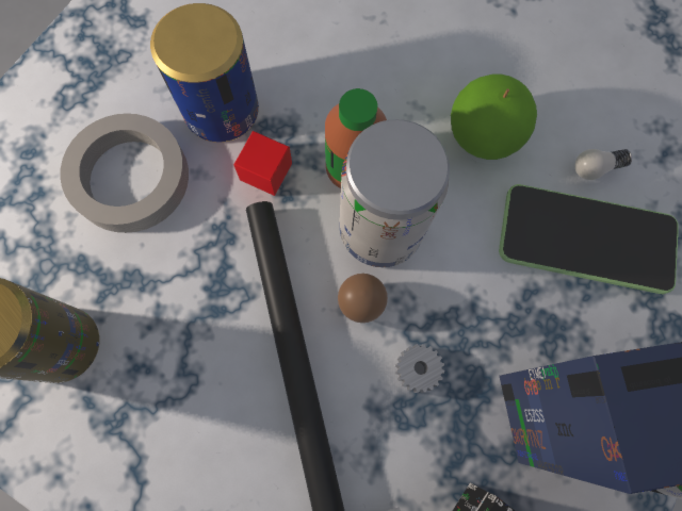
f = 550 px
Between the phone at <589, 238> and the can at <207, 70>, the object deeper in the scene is the phone.
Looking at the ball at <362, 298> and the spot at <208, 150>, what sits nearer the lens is the ball at <362, 298>.
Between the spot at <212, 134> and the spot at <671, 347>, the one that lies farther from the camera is the spot at <212, 134>.
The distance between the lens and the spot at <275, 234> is 49.1 cm.
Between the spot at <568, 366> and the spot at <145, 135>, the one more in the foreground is the spot at <568, 366>.
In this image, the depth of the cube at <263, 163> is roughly 49.3 cm.
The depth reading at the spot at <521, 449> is 45.0 cm.
